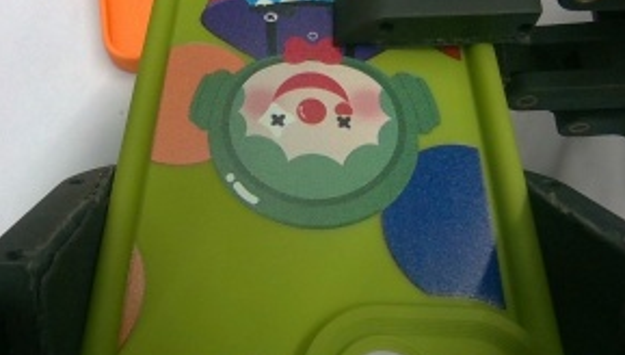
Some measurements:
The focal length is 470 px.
The green case at <303, 260> is at a depth of 7.4 centimetres.
Between the spot at pixel <42, 91> and the spot at pixel <511, 275>, the one that comes first in depth is the spot at pixel <511, 275>.
The camera is separated from the spot at pixel <500, 224> by 7.8 centimetres.
